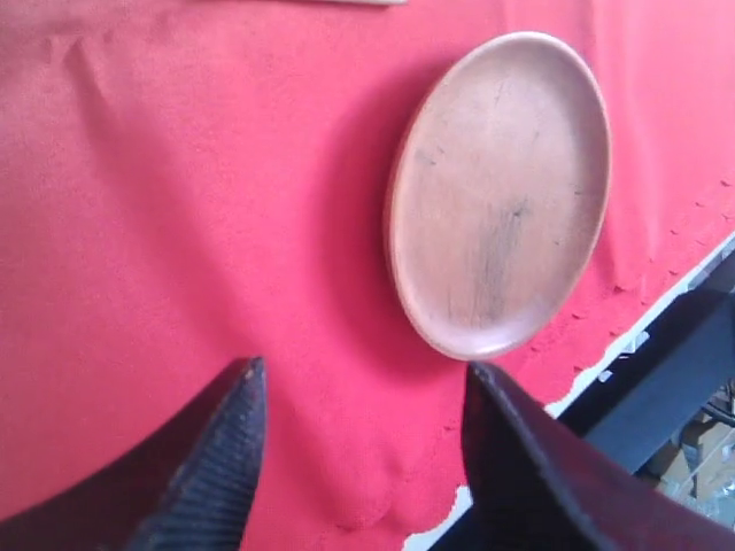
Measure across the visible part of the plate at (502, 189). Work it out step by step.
True span ≈ 14.8 cm
Edges: (445, 354), (551, 37)
Span in pixels = sqrt((551 - 445)^2 + (354 - 37)^2) = 334 px
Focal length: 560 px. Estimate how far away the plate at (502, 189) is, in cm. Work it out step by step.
Distance from the camera = focal length * true span / span in pixels = 560 * 14.8 / 334 = 24.8 cm
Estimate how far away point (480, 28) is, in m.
0.243
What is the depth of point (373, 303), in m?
0.244
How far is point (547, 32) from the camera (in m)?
0.270
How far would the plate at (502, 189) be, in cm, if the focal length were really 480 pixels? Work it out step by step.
Distance from the camera = focal length * true span / span in pixels = 480 * 14.8 / 334 = 21.3 cm
